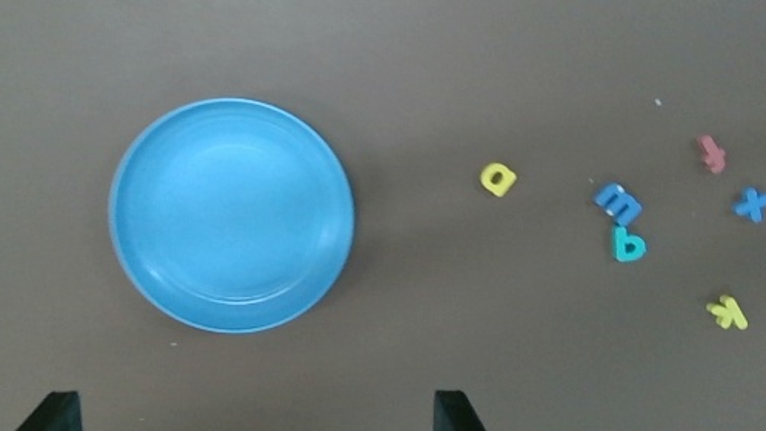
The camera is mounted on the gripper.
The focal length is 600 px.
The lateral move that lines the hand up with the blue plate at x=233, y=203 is 4.4 centimeters left.
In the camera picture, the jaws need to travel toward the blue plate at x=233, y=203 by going up.
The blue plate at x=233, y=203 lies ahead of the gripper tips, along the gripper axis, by 33.9 centimeters.
